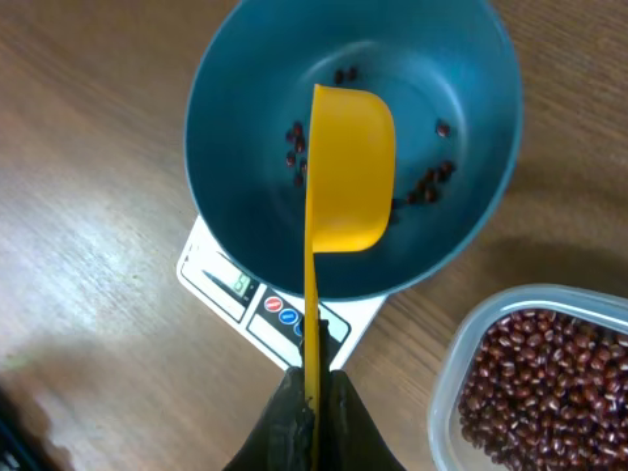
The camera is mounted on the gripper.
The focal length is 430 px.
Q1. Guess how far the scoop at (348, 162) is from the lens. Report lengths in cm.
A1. 13.9 centimeters

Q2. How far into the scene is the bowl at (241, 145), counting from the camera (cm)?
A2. 26.2 centimeters

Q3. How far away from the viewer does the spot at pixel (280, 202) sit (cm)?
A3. 27.4 centimeters

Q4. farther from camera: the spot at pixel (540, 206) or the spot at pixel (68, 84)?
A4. the spot at pixel (68, 84)

